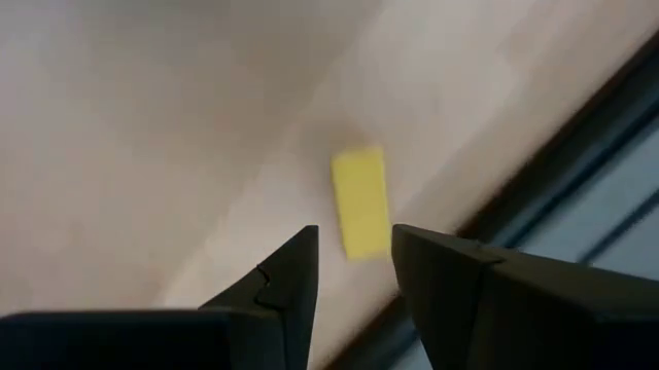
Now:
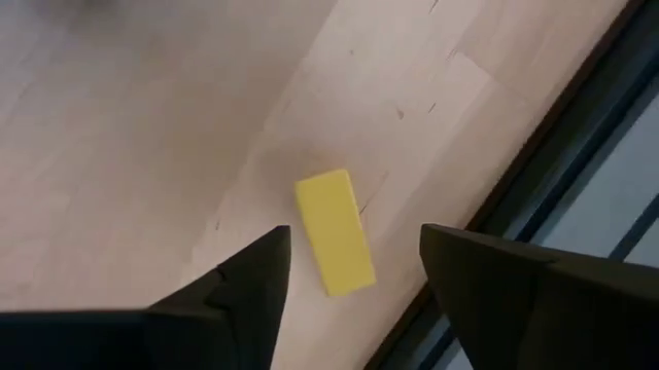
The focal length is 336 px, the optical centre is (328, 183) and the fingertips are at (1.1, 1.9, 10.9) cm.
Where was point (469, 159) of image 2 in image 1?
[489, 153]
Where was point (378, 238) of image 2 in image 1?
[399, 211]
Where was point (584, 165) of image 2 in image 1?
[590, 174]
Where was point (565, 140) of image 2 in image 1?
[579, 148]
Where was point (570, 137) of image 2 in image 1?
[585, 146]
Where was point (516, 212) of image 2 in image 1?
[522, 207]
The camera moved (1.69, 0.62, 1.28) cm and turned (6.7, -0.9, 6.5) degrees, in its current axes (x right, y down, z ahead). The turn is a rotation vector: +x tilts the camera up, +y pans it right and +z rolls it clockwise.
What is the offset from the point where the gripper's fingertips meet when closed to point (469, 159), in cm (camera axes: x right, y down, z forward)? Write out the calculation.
In image 1: (489, 153)
Lens distortion: small
With the camera's turn undone = (489, 153) rotated by (-6.7, 0.9, -6.5) degrees = (492, 174)
Shift in x = 492 − 469 = 23 px
Pixels from centre = 492 − 328 = 164 px
Depth = (focal length × move right − pixels from centre × move ahead) / shift = (336 × 1.69 − 164 × 1.28) / 23 = (567.84 − 209.92) / 23 = 357.92 / 23 = 15.6 cm
Right of the camera = (x − centre x) × depth / focal length = (469 − 328) × 15.6 / 336 = 6.5 cm
Down from the camera = (y − centre y) × depth / focal length = (159 − 183) × 15.6 / 336 = -1.1 cm
Offset = (right, down, depth) − fingertips = (6.5, -1.1, 15.6) − (1.1, 1.9, 10.9) = (5.4, -3.0, 4.7) cm
Would the fingertips close on that exact spot? no
